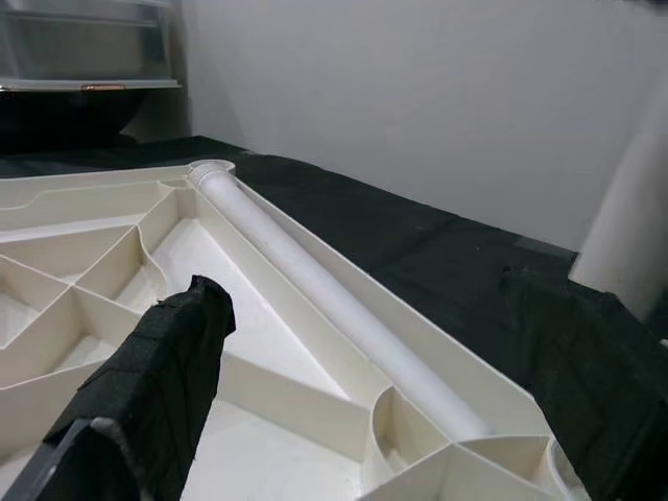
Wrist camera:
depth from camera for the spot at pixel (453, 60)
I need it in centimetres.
Estimated at 51.0 cm.
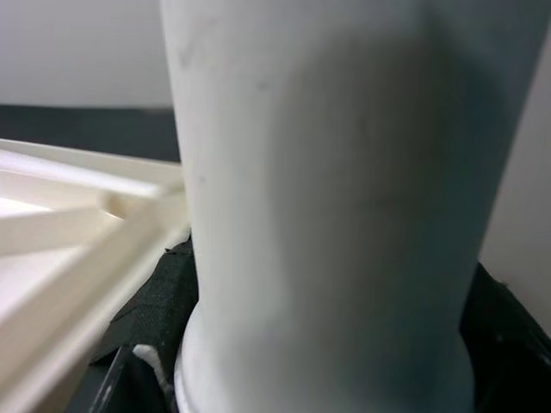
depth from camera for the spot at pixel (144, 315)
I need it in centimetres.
Estimated at 6.4 cm.
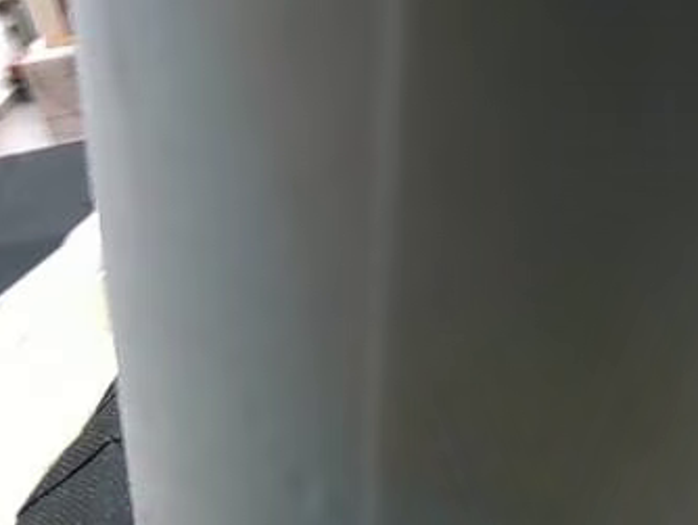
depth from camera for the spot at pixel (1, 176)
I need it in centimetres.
Estimated at 72.5 cm.
